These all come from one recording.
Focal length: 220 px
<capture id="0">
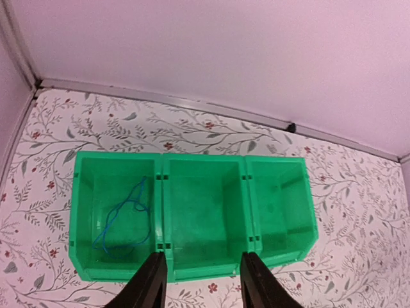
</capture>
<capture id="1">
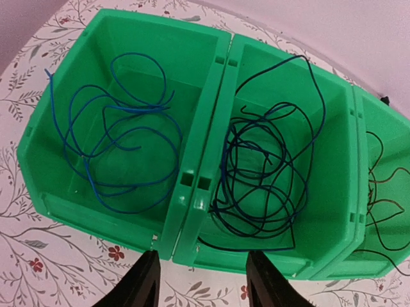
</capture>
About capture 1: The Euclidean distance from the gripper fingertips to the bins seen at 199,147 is 6.3 centimeters.
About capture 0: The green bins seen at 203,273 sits 22.4 centimeters from the gripper's fingertips.
